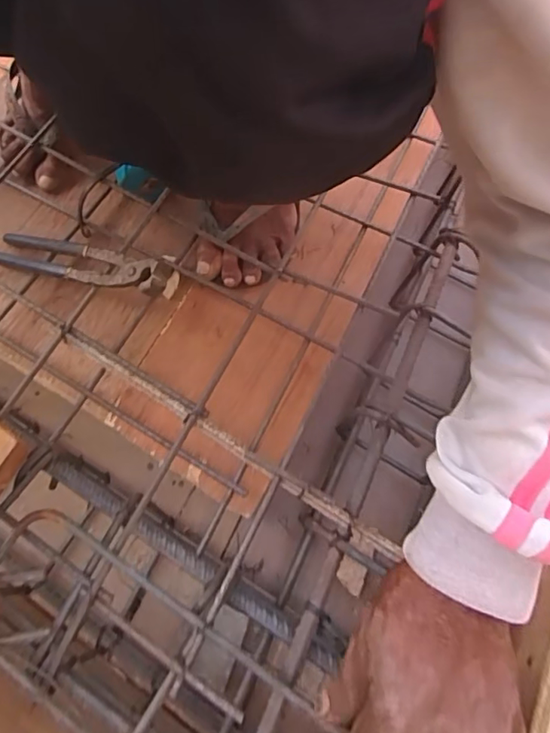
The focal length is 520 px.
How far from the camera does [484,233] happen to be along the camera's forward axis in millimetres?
329

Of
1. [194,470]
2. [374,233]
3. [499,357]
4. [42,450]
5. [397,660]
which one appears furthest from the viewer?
[374,233]

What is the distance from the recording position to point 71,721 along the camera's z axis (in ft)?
1.310

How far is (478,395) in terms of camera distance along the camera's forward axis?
0.336m

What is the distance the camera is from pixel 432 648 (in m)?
0.356

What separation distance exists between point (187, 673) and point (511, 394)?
0.928ft

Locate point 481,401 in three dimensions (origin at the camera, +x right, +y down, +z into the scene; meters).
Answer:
(0.118, 0.010, 0.333)

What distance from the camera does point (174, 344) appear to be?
21.31 inches

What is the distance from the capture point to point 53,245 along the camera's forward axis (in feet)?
1.659

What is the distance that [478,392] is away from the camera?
335 millimetres

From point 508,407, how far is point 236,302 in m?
0.300

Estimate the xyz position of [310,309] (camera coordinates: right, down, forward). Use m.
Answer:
(0.035, -0.074, 0.562)

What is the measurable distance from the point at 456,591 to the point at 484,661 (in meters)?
0.039

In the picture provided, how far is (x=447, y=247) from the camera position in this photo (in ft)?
1.733

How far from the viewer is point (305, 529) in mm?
684

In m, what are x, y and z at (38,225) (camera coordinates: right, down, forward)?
(-0.286, -0.175, 0.570)

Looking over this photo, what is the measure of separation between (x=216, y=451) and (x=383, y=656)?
0.210m

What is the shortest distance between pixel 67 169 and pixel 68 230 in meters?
0.078

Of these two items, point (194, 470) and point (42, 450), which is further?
point (194, 470)

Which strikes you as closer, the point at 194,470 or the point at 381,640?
the point at 381,640

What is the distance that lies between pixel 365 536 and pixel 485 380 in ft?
0.586

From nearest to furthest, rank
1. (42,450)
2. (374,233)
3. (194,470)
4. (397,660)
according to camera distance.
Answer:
(397,660) → (42,450) → (194,470) → (374,233)

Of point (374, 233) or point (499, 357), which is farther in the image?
point (374, 233)
